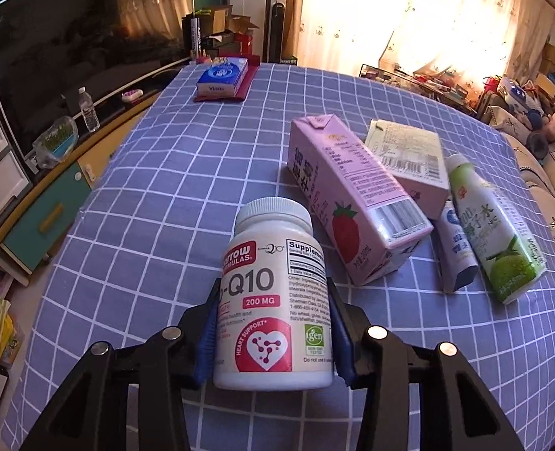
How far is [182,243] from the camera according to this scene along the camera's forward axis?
0.153 m

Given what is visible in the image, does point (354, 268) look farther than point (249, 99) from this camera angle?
No

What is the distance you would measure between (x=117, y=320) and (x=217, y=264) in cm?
7.2

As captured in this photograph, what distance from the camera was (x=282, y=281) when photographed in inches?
3.43

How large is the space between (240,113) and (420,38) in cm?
266.7

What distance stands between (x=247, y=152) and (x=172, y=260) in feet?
0.392

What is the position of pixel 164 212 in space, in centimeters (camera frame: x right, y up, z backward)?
(-8.2, 1.0, -16.7)

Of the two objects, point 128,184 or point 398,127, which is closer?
point 128,184

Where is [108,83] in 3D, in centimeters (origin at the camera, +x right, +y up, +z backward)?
(-95.5, 81.1, -99.4)

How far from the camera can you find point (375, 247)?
116 mm

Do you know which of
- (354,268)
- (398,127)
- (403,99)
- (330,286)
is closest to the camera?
(330,286)

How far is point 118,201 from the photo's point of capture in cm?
16.8

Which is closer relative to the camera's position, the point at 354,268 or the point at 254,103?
the point at 354,268

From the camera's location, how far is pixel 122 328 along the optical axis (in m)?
0.114

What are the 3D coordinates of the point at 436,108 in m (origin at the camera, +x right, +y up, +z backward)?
(0.271, 0.197, -0.324)

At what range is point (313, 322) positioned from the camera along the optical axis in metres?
0.081

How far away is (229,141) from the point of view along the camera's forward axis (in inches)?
8.91

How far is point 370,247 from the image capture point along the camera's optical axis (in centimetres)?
11.9

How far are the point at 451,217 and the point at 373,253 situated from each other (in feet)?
0.314

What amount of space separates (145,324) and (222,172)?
13.0 centimetres

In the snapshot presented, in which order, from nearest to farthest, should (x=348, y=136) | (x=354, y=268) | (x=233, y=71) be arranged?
(x=354, y=268), (x=348, y=136), (x=233, y=71)

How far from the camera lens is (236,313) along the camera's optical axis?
0.272 ft

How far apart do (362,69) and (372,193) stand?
100.61 inches
